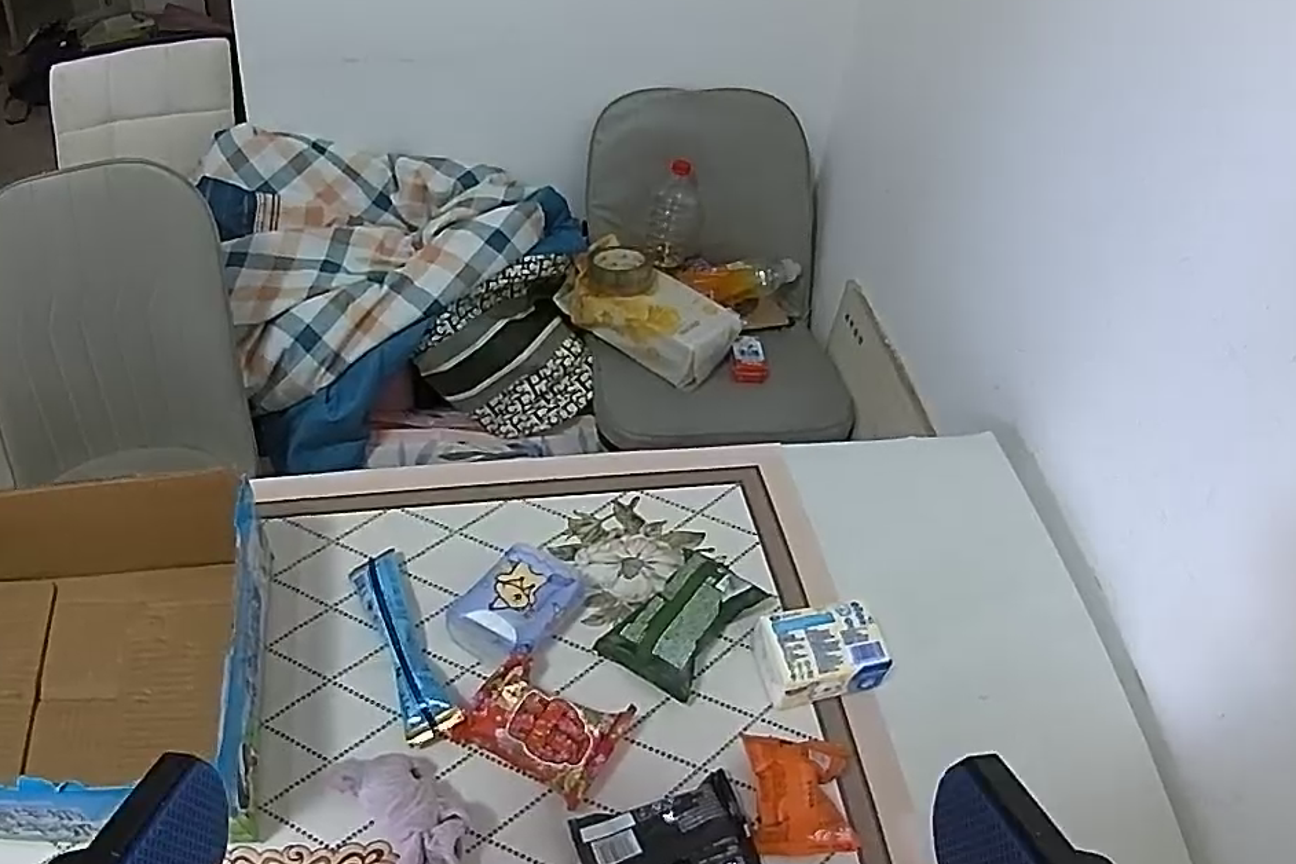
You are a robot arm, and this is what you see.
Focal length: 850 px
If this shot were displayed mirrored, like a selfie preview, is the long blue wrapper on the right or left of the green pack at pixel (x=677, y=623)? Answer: Right
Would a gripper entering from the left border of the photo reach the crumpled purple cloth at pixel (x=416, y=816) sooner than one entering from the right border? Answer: Yes
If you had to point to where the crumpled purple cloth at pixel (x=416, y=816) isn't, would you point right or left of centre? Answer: Right
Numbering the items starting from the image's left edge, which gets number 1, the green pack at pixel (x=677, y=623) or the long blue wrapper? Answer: The long blue wrapper
